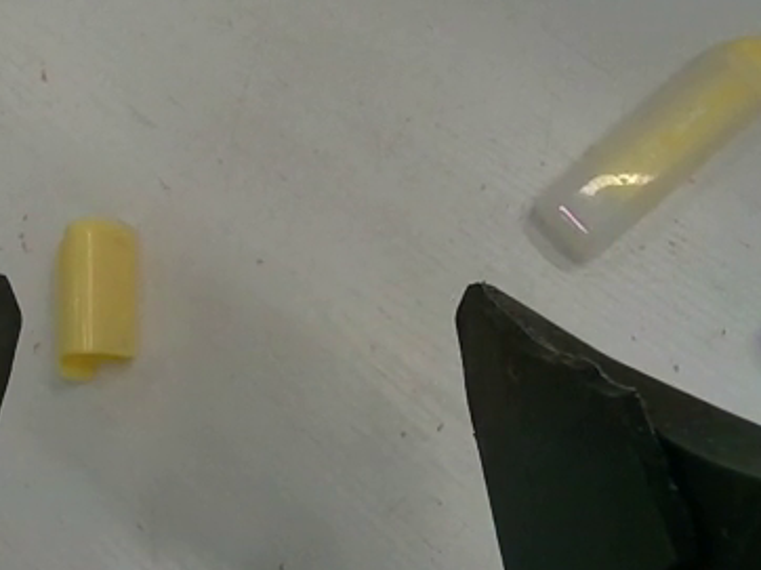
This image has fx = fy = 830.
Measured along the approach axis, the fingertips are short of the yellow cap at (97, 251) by 0.059 m.
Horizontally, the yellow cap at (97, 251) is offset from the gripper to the left.
